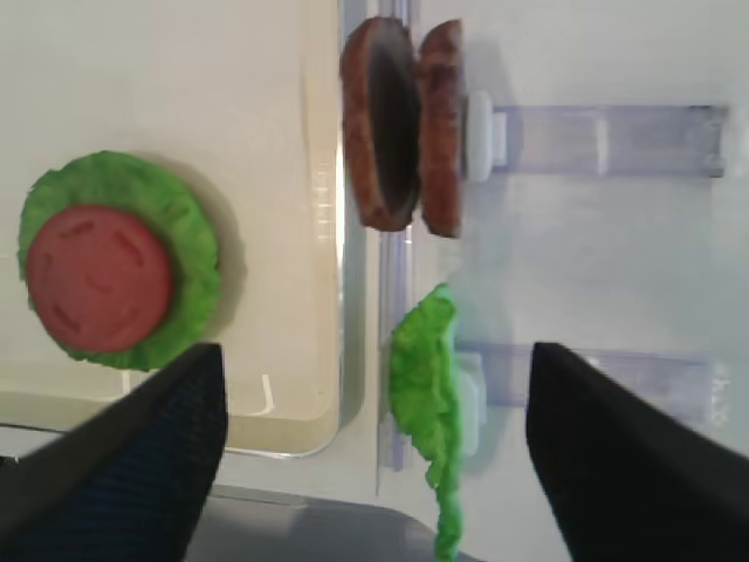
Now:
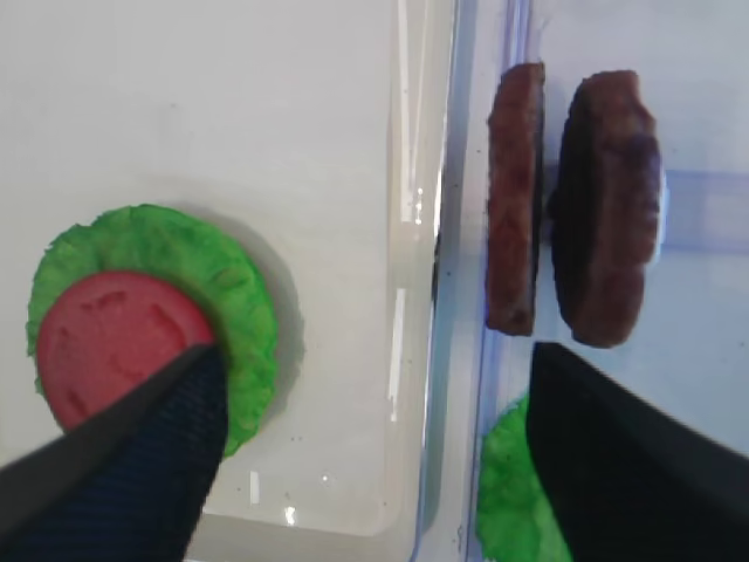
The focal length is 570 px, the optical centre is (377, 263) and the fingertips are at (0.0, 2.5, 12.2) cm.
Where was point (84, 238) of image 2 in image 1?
[58, 180]
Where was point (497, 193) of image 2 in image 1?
[346, 114]
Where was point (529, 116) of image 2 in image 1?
[364, 53]
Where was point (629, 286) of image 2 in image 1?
[444, 179]
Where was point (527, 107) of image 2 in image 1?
[363, 46]
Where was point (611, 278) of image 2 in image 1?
[431, 173]
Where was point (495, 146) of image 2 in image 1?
[343, 78]
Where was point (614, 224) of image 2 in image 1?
[428, 132]
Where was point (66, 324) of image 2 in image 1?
[48, 251]
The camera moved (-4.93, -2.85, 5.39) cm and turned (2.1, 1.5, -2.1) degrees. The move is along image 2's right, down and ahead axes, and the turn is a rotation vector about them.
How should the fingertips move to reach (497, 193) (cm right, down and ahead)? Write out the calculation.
In image 1: (346, 114)
Lens distortion: small
Corrected for the turn = (346, 114) rotated by (-2.1, -1.5, 2.1) degrees = (336, 135)
Parallax in x = 336 - 497 = -161 px
Pixels from centre = 336 - 377 = -41 px
Depth = (focal length * move right - pixels from centre * move ahead) / parallax = (570 * (-4.93) - (-41) * 5.39) / (-161) = (-2810.1 - (-220.99)) / (-161) = -2589.11 / (-161) = 16.1 cm
Right of the camera = (x - centre x) * depth / focal length = (497 - 377) * 16.1 / 570 = 3.4 cm
Down from the camera = (y - centre y) * depth / focal length = (193 - 263) * 16.1 / 570 = -2.0 cm
Offset = (right, down, depth) - fingertips = (3.4, -2.0, 16.1) - (0.0, 2.5, 12.2) = (3.4, -4.5, 3.9) cm
Between the fingers? no
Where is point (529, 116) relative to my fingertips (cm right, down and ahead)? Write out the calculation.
In image 1: (364, 53)
Lens distortion: small
Corrected for the turn = (364, 53) rotated by (-2.1, -1.5, 2.1) degrees = (357, 76)
Parallax in x = 357 - 529 = -172 px
Pixels from centre = 357 - 377 = -20 px
Depth = (focal length * move right - pixels from centre * move ahead) / parallax = (570 * (-4.93) - (-20) * 5.39) / (-172) = (-2810.1 - (-107.8)) / (-172) = -2702.3 / (-172) = 15.7 cm
Right of the camera = (x - centre x) * depth / focal length = (529 - 377) * 15.7 / 570 = 4.2 cm
Down from the camera = (y - centre y) * depth / focal length = (116 - 263) * 15.7 / 570 = -4.0 cm
Offset = (right, down, depth) - fingertips = (4.2, -4.0, 15.7) - (0.0, 2.5, 12.2) = (4.2, -6.5, 3.5) cm
Between the fingers? no
